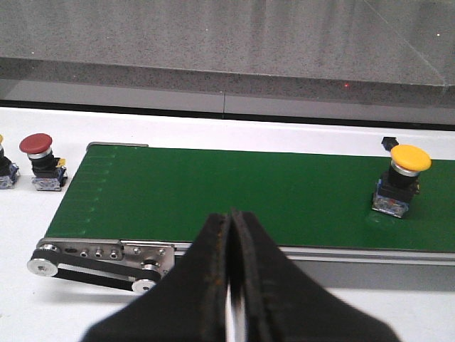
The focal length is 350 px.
How far does the camera sit from the red button at (35,144)? I need it in cm. Leave out the unit. 44
How wide is the red button at (35,144), for grasping purposes? I need it in cm. Leave out the unit. 4
